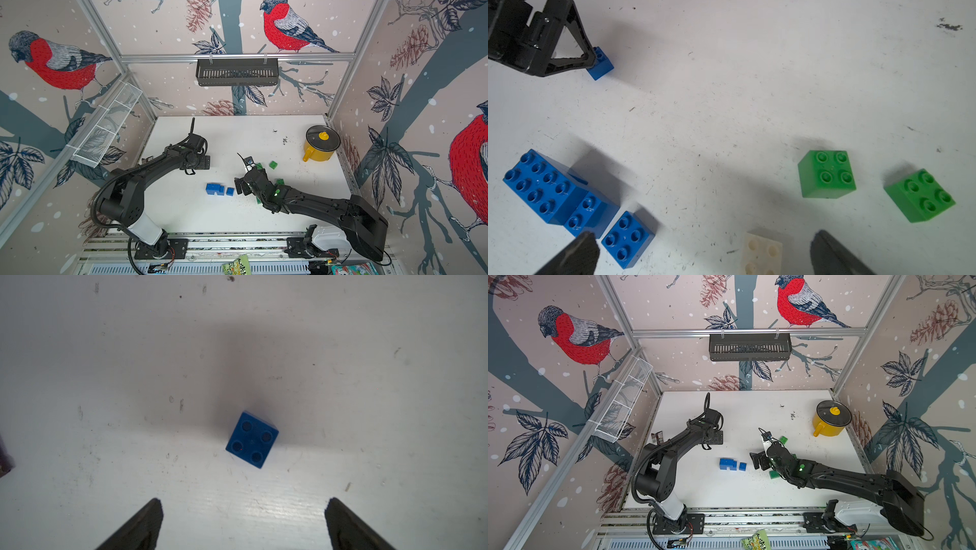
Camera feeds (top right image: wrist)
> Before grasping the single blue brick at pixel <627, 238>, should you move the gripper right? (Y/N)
N
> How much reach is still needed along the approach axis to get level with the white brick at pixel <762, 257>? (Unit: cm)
4.9
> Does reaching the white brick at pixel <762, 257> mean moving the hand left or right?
right
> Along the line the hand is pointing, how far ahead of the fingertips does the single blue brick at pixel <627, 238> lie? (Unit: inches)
2.6
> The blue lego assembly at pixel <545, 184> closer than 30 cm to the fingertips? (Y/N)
Y
